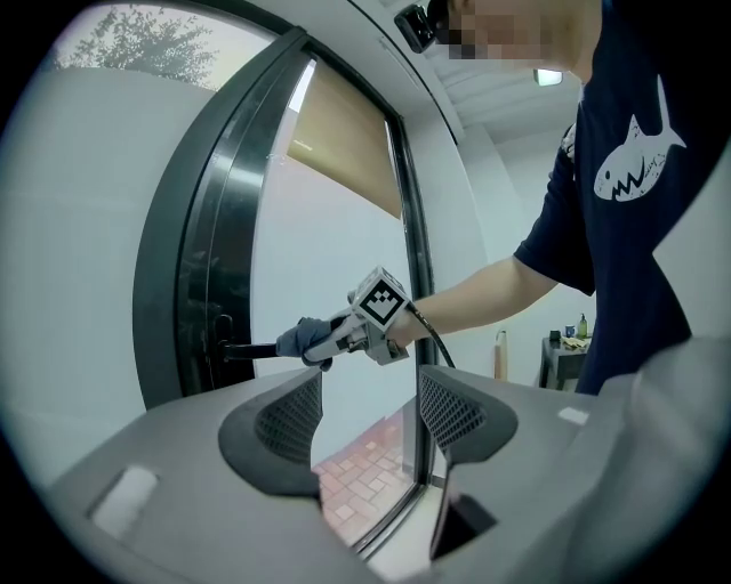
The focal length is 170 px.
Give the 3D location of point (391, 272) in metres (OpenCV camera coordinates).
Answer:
(0.093, -0.066, 0.673)

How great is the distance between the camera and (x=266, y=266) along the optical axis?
0.330m

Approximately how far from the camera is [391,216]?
0.726 m

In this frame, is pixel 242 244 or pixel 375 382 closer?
pixel 242 244

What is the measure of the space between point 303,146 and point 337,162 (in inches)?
5.11

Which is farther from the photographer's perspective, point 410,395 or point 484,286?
point 410,395

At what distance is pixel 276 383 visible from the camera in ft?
0.210

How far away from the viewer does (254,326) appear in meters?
0.296

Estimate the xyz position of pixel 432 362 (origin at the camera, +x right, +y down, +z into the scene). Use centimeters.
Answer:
(31.7, 36.1, 78.0)

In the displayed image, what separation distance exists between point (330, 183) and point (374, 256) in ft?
0.923

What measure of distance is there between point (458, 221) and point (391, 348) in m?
0.776

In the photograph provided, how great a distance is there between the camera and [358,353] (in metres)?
0.490

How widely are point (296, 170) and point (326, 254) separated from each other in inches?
9.92

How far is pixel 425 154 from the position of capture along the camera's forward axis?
854 mm

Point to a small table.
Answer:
(565, 355)

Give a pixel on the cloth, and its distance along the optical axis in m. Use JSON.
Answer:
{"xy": [300, 339], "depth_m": 0.264}

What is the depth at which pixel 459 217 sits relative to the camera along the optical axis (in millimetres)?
774

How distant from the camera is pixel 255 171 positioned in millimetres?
306

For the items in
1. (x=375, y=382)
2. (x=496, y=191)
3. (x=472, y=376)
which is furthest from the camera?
(x=496, y=191)

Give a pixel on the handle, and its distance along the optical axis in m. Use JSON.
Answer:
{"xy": [246, 353], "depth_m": 0.237}
